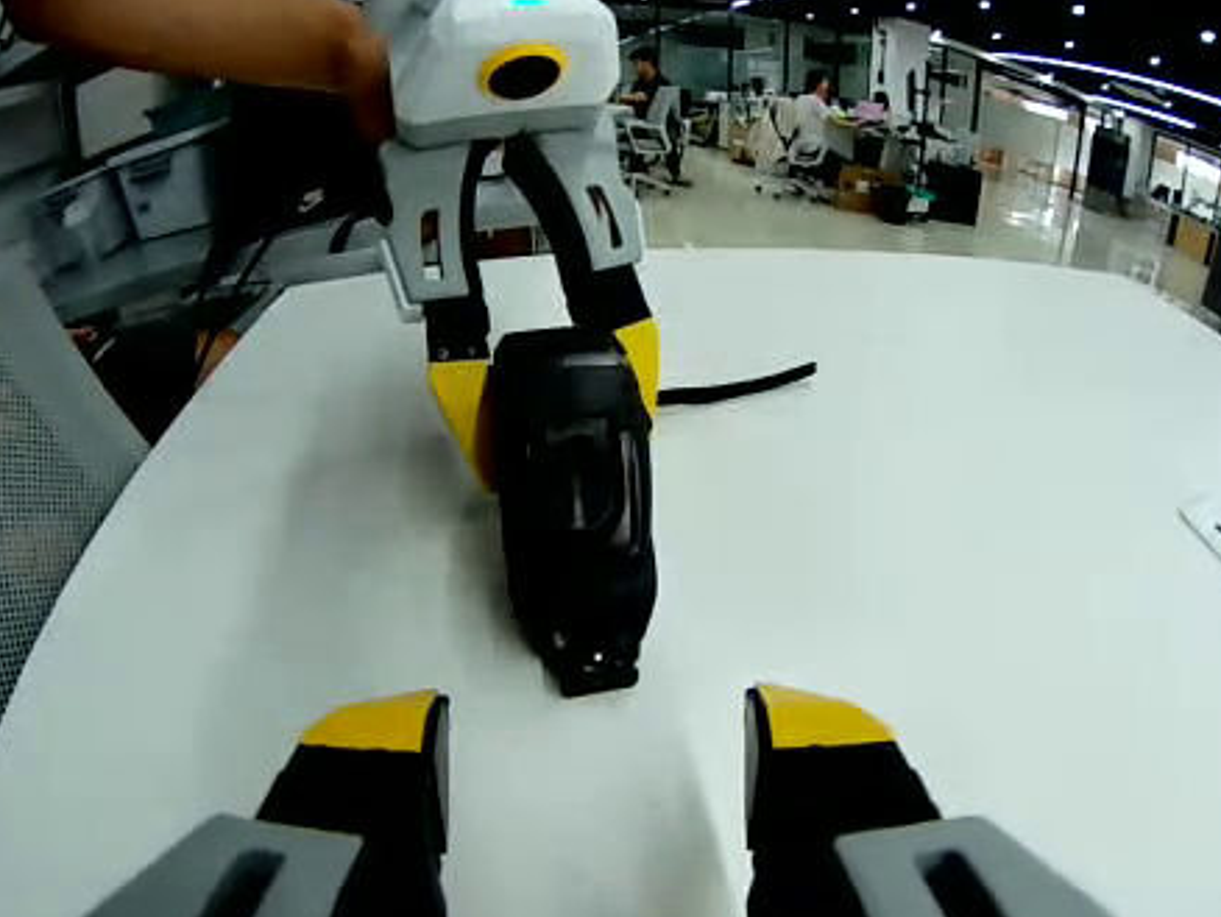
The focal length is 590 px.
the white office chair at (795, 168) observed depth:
447.8 centimetres
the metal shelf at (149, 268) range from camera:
88.7 centimetres
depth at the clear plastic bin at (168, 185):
100.1 centimetres
